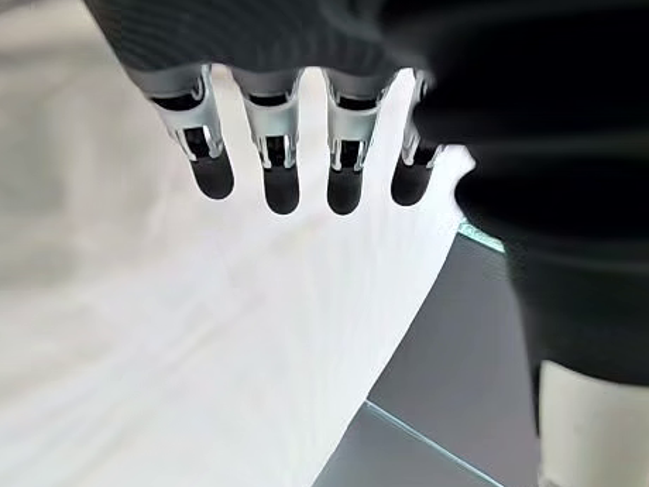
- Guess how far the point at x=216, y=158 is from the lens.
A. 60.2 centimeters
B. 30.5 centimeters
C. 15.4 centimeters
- C.
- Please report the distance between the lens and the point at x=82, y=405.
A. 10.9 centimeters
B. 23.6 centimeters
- B.
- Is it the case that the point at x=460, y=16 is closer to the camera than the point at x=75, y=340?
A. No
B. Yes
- B.
